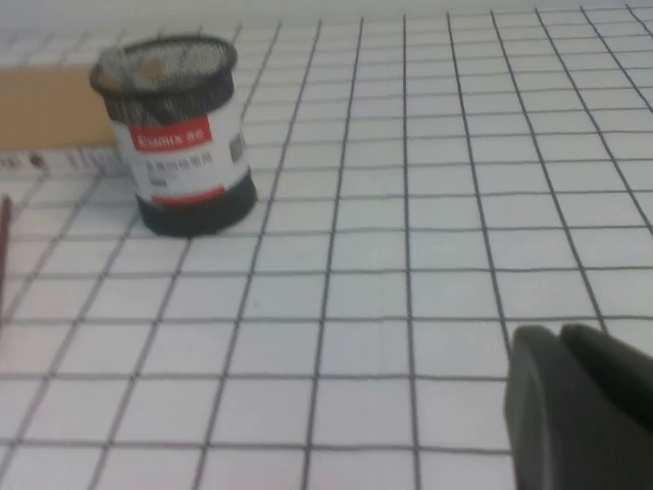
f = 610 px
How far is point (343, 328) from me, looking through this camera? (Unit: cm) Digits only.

33.1

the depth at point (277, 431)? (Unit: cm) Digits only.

28.5

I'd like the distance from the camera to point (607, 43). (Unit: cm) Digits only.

58.5

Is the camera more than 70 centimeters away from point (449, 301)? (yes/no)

No.

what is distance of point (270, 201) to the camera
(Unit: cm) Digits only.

43.4

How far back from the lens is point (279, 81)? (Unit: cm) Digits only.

59.7

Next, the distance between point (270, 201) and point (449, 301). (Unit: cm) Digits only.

15.7

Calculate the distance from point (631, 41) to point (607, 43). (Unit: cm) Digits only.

2.2

